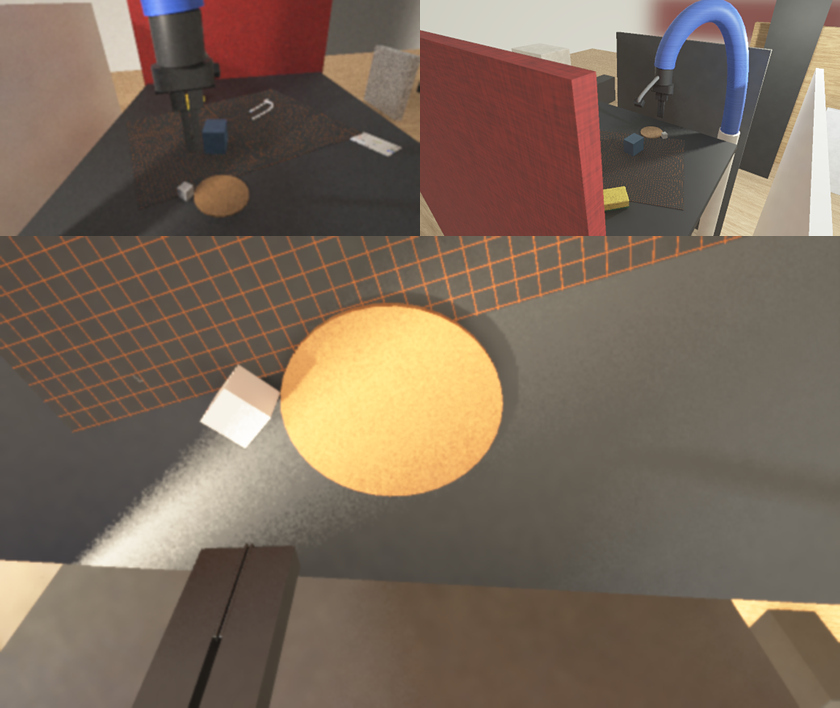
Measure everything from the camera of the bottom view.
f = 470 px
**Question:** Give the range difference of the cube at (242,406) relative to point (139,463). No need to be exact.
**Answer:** Approximately -5 cm.

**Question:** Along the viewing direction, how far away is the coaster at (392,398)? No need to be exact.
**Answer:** Approximately 21 cm.

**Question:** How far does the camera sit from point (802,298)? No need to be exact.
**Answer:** Approximately 20 cm.

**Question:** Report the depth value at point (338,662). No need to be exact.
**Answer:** Approximately 48 cm.

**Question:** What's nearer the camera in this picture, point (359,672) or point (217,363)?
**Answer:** Point (217,363).

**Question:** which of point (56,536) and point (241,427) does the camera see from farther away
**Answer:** Point (56,536).

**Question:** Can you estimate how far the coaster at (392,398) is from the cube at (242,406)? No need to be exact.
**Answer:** Approximately 6 cm.

